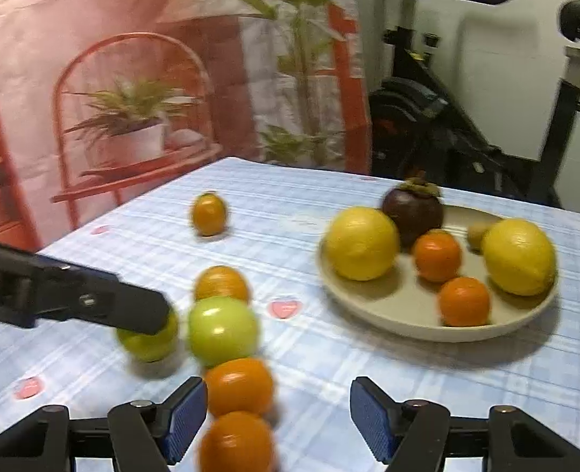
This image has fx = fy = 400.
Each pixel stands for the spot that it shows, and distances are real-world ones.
Q: distance from the spot at [492, 204] to the spot at [56, 73]? A rough figure will do.
A: approximately 91 cm
Q: From where this photo was taken, how far away is the spot at [56, 73]? A rough figure will do.
A: approximately 76 cm
Q: The spot at [157, 459] and the spot at [182, 266]: distance? A rough figure will do.
A: approximately 32 cm
Q: Need depth of the spot at [278, 252] from the camera. A rough figure will do.
A: approximately 38 cm
Q: If I'm looking through this camera, how far away is the spot at [138, 209]? A rough figure will do.
A: approximately 54 cm
Q: Estimate the distance that separates the spot at [278, 252] and the spot at [138, 209]. A rough figure will do.
A: approximately 27 cm
Q: By how much does the camera's distance to the spot at [492, 204] exceed its distance to the spot at [182, 266]? A rough figure will do.
A: approximately 7 cm
Q: distance from camera to the spot at [157, 459]? A rough figure will do.
A: approximately 6 cm
